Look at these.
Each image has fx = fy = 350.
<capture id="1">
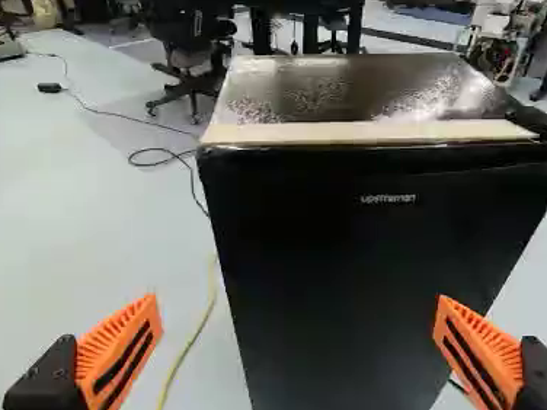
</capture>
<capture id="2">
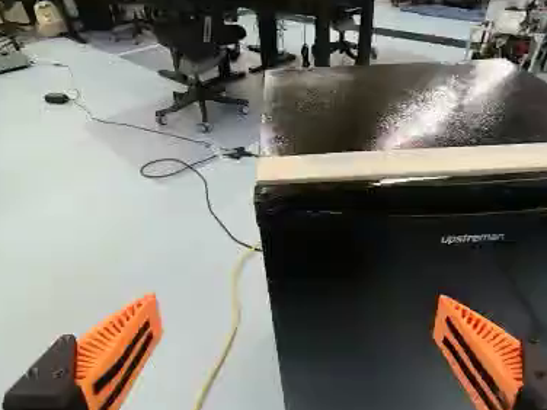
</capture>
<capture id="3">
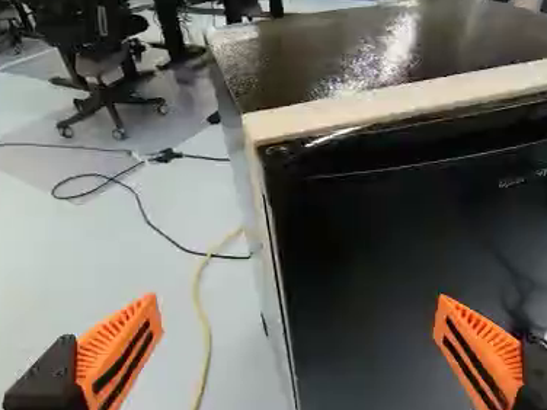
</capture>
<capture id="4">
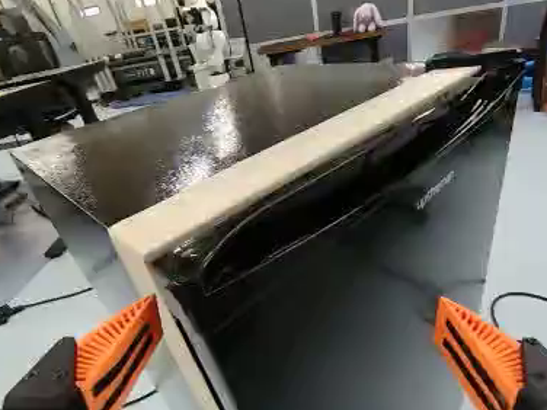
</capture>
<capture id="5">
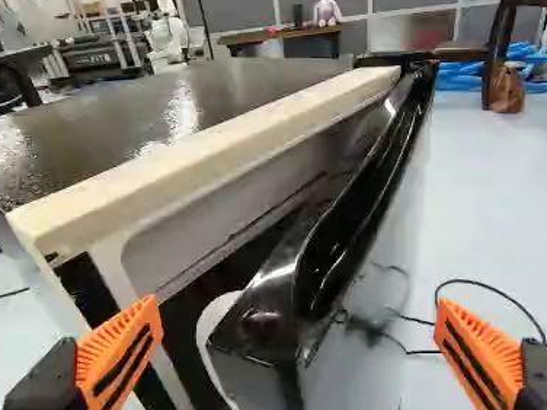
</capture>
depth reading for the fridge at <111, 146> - 0.3 meters
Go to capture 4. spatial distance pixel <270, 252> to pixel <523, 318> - 1.2 meters
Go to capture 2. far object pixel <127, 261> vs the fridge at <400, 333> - pixel <127, 261>
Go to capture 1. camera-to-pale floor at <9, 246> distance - 1.6 meters
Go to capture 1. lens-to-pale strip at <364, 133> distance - 0.4 meters
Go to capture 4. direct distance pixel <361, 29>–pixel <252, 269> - 3.2 meters
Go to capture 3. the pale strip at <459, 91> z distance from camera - 0.3 meters
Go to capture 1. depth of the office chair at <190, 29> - 2.2 meters
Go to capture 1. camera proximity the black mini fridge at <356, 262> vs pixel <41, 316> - the black mini fridge at <356, 262>
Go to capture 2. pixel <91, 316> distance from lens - 1.3 meters
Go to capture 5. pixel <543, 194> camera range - 1.6 meters
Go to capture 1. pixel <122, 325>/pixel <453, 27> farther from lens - pixel <453, 27>
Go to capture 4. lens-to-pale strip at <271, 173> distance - 0.2 meters
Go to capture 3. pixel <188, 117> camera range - 2.4 meters
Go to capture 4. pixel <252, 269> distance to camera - 0.2 meters
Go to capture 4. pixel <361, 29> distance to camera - 3.0 meters
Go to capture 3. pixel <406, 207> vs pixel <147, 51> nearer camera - pixel <406, 207>
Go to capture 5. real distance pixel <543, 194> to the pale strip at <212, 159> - 1.9 meters
